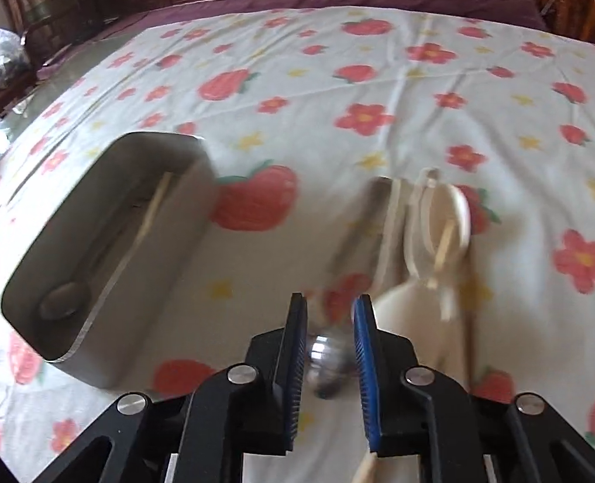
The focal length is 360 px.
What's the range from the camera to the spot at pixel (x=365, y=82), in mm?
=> 383 mm.
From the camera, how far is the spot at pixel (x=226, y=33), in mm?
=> 576 mm.
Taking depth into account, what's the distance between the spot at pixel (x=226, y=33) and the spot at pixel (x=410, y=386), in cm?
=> 67.0 cm.
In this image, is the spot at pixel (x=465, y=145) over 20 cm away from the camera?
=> Yep.
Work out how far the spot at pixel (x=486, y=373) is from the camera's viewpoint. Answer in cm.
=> 18.1 cm.
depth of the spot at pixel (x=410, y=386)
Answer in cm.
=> 7.7 cm.
